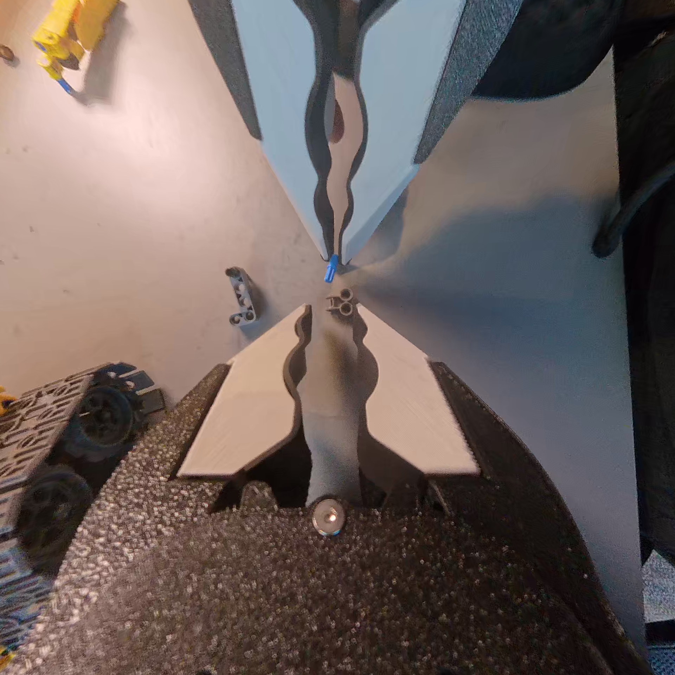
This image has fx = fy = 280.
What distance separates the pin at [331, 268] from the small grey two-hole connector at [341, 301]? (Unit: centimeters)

1.9 centimeters

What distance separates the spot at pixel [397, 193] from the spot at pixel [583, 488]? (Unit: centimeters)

17.4 centimeters

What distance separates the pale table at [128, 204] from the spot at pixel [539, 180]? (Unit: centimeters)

24.5 centimeters

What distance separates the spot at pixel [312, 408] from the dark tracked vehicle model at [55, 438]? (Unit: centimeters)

10.4 centimeters

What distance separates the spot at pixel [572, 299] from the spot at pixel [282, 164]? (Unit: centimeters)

16.4 centimeters

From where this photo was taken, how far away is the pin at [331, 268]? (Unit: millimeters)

155 millimeters

